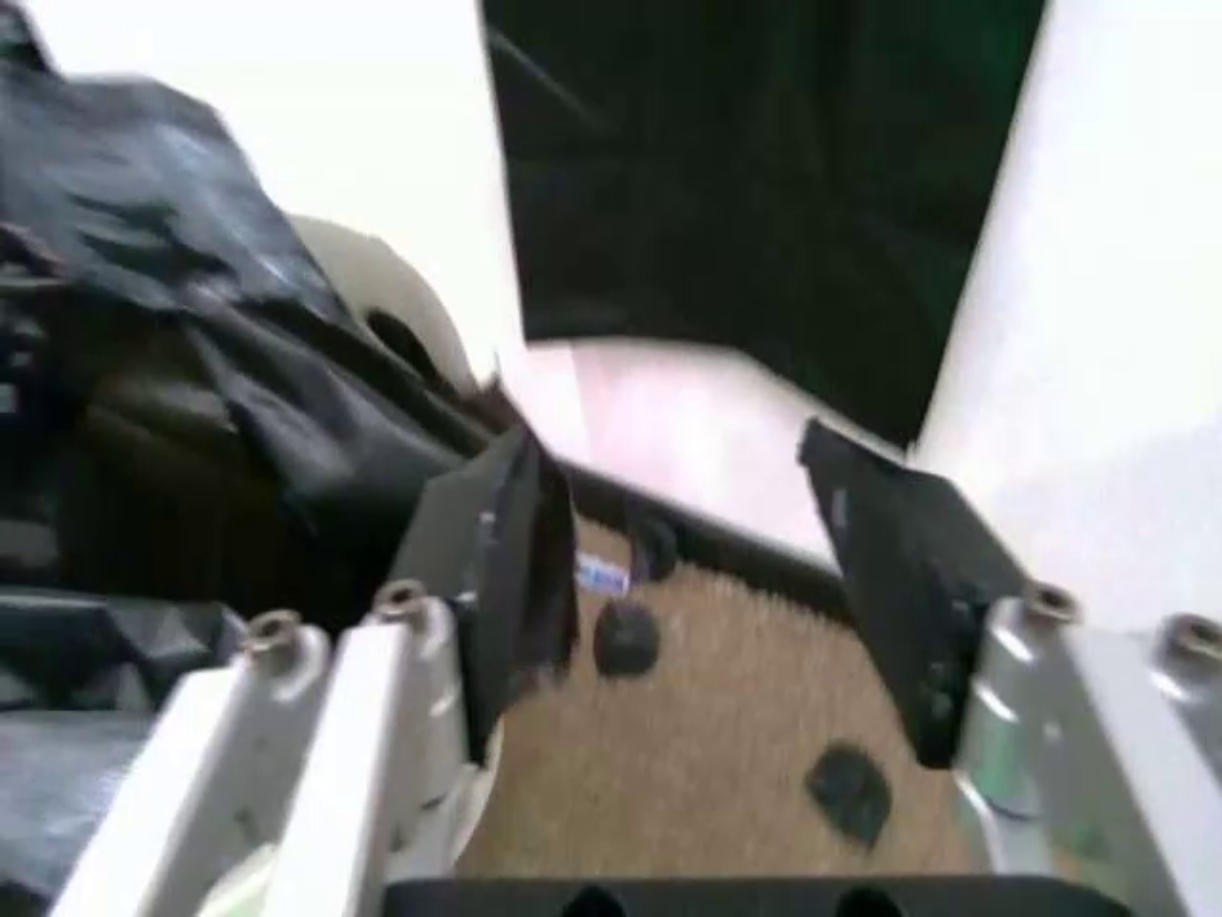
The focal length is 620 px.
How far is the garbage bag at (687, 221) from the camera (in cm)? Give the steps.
Real size ~ 29.9 cm
Endpoints: (514, 221), (980, 221)
Size in pixels = 980 - 514 = 466 px
Depth = focal length * real size / size in pixels = 620 * 29.9 / 466 = 39.8 cm
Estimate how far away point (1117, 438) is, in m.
0.383
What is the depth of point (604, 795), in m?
0.521
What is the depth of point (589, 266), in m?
0.462
